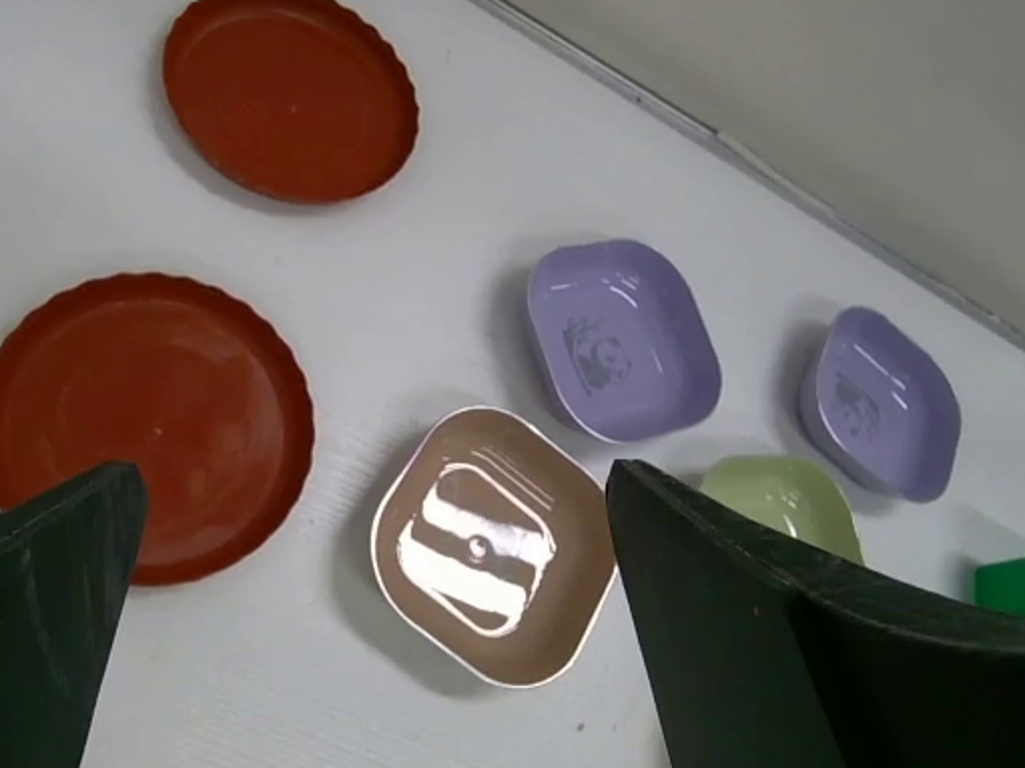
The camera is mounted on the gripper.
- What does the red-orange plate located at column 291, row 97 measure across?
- About 172 mm.
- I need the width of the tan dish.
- About 142 mm.
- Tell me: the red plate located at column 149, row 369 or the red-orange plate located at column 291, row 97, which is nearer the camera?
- The red plate.
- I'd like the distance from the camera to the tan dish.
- About 483 mm.
